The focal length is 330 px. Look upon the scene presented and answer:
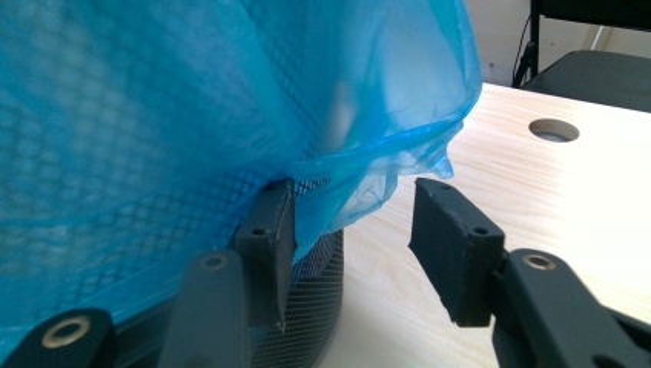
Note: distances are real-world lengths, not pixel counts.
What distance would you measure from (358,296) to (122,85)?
0.218 meters

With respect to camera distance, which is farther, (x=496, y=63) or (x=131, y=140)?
(x=496, y=63)

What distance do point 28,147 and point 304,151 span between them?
0.071 meters

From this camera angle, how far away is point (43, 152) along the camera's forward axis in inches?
3.23

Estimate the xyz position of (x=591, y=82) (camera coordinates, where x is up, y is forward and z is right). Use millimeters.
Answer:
(275, 882, 715)

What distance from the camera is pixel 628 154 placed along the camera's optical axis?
1.111 feet

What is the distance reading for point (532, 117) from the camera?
40.7cm

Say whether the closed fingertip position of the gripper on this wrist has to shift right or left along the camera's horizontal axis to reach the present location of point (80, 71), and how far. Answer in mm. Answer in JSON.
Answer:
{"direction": "left", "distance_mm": 67}

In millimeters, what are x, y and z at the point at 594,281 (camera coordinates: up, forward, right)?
(-70, 241, 198)

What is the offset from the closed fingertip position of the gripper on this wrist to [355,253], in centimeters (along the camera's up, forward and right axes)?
(-5.1, 17.3, 1.8)

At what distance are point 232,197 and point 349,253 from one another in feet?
0.670

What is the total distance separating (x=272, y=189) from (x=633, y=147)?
0.420 m

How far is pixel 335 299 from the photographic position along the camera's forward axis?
0.218 metres

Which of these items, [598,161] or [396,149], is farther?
[598,161]

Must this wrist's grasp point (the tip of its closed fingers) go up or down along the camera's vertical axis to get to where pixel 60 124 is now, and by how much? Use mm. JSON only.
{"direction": "up", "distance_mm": 23}

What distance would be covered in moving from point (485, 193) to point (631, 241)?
0.366ft

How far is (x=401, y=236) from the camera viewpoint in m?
0.293

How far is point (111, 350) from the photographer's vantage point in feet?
0.180

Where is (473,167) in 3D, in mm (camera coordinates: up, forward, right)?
(18, 350, 158)

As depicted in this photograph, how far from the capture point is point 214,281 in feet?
0.200

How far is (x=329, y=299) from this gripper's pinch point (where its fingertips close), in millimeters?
115

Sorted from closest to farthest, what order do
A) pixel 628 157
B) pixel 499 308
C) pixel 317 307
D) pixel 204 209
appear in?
pixel 499 308
pixel 204 209
pixel 317 307
pixel 628 157

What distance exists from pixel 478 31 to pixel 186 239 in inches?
67.42

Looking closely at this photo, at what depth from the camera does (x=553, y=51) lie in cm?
126.9

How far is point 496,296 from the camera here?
69mm

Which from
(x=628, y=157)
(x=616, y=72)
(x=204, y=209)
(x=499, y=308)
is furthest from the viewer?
(x=616, y=72)

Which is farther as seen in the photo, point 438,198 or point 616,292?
point 616,292
